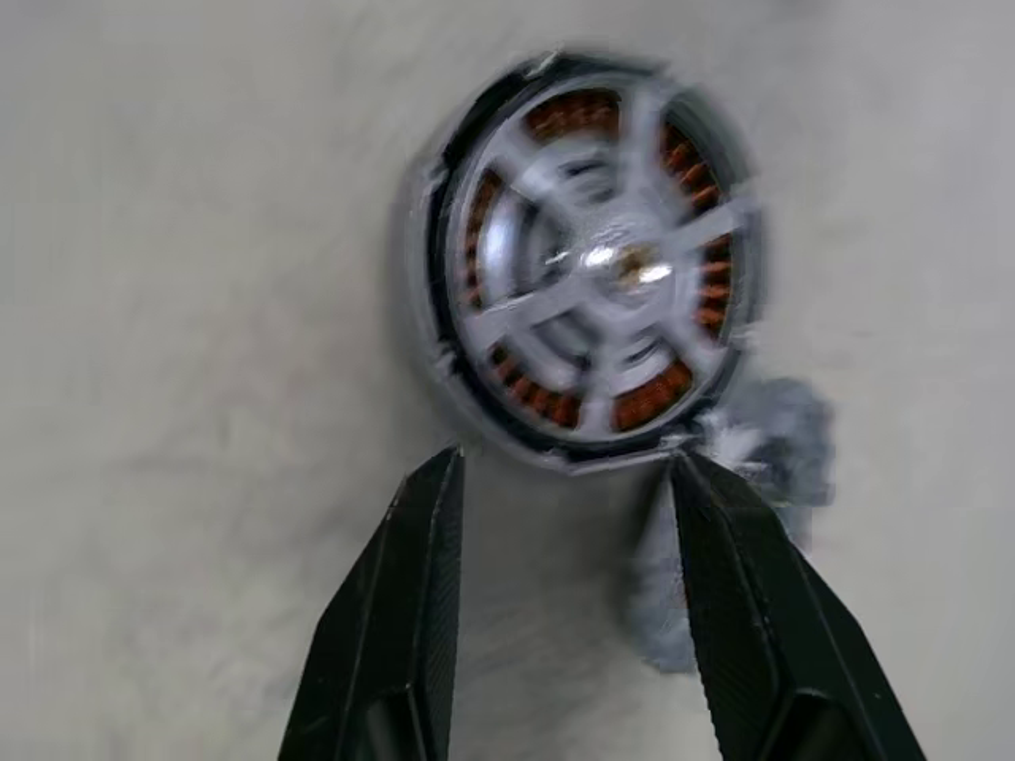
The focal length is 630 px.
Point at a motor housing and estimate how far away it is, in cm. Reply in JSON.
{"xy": [476, 405], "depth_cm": 13.9}
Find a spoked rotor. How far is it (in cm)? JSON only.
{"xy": [595, 270], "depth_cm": 13.8}
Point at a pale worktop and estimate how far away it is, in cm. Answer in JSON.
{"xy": [189, 317], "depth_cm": 12.3}
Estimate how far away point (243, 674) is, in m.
0.13
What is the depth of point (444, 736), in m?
0.07
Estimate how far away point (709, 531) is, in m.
0.08
